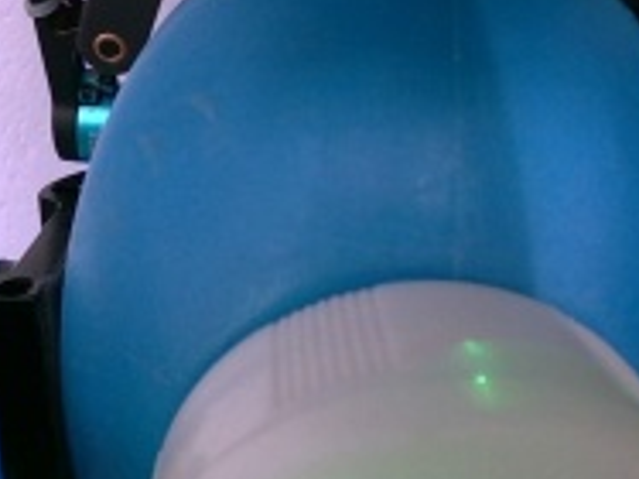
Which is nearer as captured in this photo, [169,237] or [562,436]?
[562,436]

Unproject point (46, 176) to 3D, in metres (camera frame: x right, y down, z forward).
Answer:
(-0.109, -0.025, 0.287)

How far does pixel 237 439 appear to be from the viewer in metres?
0.06

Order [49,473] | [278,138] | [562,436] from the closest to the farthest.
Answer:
[562,436] → [278,138] → [49,473]

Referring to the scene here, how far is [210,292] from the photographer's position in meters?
0.08

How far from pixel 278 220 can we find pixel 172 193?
0.041 ft

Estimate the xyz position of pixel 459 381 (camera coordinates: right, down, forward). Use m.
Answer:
(0.011, 0.012, 0.062)

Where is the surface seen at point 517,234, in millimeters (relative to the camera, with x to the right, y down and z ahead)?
(21, -1, 81)

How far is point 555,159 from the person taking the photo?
0.269 ft

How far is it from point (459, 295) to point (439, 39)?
0.092ft

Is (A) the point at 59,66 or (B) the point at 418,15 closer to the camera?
(B) the point at 418,15

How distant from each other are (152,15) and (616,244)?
0.232 ft

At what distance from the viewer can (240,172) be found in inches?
3.12

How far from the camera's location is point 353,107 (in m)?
0.08

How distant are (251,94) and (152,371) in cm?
3.2

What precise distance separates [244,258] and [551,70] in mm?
40

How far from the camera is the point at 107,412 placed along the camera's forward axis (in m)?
0.09

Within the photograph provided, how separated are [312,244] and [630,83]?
0.04 m

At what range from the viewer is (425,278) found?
3.10 inches

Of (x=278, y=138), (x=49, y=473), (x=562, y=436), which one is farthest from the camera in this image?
(x=49, y=473)

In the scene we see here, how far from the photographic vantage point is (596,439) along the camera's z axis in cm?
5.9

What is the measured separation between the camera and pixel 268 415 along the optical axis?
62 millimetres
